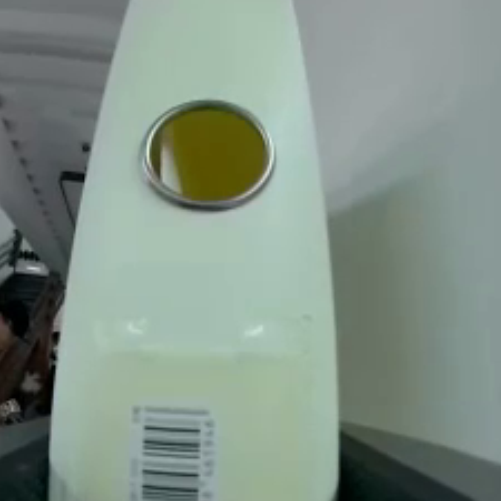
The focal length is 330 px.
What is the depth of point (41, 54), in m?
1.549
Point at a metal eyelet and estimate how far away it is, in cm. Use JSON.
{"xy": [205, 154], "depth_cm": 10.0}
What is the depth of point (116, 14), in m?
1.238
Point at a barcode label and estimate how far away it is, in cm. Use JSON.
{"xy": [170, 479], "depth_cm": 7.7}
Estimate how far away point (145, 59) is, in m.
0.110
